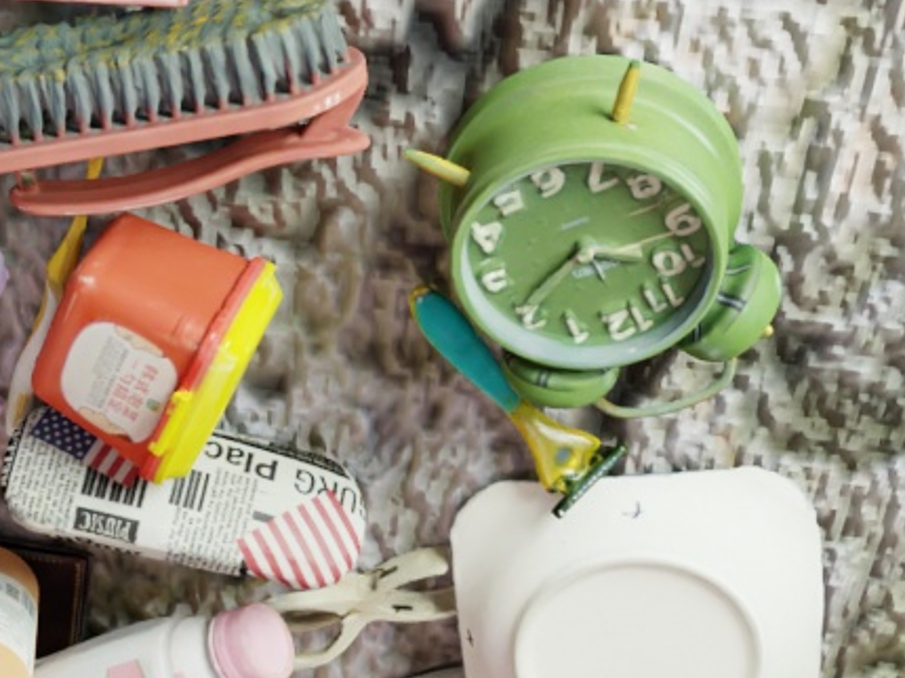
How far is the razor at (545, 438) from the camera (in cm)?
81.7
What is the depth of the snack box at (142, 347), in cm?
80.3
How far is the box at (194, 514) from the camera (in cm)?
85.7
